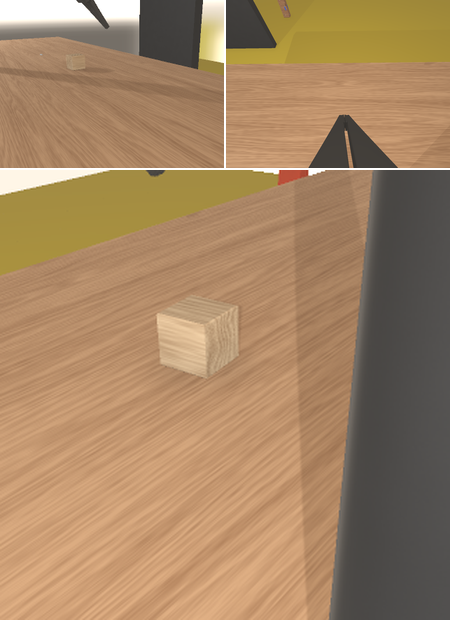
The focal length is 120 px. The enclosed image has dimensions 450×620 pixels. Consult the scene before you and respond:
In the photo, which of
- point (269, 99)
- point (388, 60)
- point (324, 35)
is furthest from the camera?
point (324, 35)

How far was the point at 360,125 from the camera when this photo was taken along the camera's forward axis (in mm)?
287

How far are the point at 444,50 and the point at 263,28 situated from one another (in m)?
2.56

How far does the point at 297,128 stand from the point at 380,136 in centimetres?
19.4

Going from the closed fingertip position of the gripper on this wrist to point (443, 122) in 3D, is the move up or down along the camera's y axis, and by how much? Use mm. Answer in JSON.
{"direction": "down", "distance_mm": 46}

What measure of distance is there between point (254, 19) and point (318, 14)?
1243 millimetres

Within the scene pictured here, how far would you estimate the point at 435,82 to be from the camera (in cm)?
35.1

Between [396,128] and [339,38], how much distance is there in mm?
1867

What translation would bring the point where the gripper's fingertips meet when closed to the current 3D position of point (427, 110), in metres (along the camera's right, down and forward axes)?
(0.220, 0.020, 0.139)

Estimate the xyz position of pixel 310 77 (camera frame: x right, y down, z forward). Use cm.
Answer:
(-8.3, -2.0, 36.6)

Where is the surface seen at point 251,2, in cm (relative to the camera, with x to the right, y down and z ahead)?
(-97.6, -92.0, 134.5)

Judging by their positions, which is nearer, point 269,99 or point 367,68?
point 269,99

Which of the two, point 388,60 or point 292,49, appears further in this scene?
point 292,49

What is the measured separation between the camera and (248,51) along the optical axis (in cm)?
181.1

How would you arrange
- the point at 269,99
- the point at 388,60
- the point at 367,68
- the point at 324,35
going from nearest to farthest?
the point at 269,99 < the point at 367,68 < the point at 388,60 < the point at 324,35

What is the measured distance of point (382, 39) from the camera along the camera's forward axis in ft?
6.30

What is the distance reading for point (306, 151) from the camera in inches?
10.20

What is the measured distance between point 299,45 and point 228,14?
86.6cm

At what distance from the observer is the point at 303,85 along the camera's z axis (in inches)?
13.79

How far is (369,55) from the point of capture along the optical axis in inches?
68.32

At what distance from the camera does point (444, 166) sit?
0.792 feet

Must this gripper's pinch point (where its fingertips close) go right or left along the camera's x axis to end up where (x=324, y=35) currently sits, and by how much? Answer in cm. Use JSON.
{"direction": "left", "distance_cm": 23.5}

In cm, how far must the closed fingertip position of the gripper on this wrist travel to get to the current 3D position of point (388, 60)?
171.0

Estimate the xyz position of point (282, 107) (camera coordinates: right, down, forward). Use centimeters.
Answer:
(-14.7, 6.3, 31.5)

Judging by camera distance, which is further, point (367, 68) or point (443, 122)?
point (367, 68)

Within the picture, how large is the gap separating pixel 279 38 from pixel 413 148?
222.5 cm

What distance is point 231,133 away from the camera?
28.2 cm
